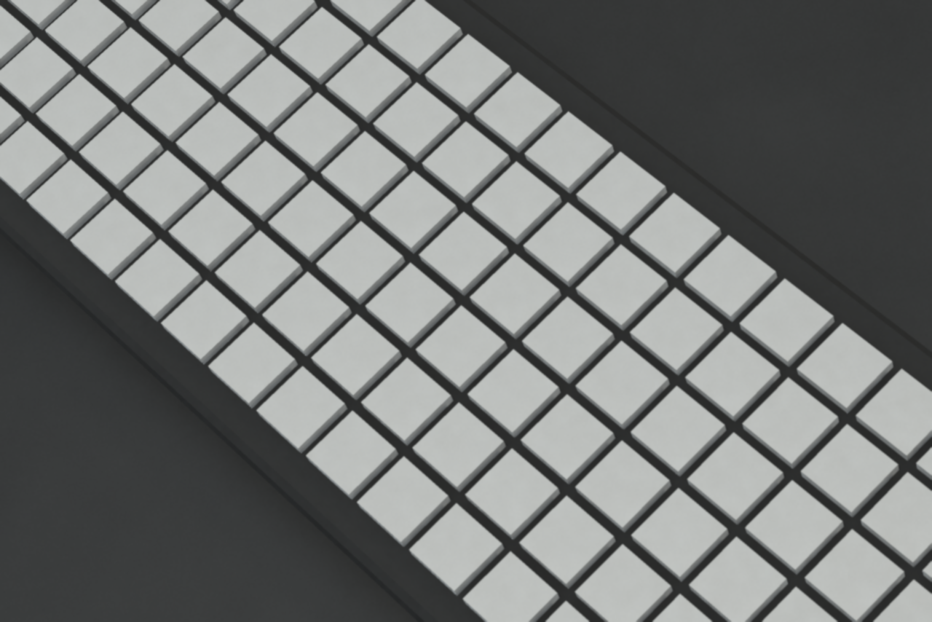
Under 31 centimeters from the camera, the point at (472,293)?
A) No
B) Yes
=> A)
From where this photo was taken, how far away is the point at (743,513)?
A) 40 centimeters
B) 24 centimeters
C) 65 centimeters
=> C)
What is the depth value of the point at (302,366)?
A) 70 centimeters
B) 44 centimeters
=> A)
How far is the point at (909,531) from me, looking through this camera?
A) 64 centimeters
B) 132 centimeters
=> A)
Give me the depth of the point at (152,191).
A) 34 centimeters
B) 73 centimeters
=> B)
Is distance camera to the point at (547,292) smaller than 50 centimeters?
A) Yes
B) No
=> B)
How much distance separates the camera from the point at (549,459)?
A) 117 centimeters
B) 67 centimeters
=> B)
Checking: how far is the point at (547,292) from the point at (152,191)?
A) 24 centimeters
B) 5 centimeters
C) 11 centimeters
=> C)
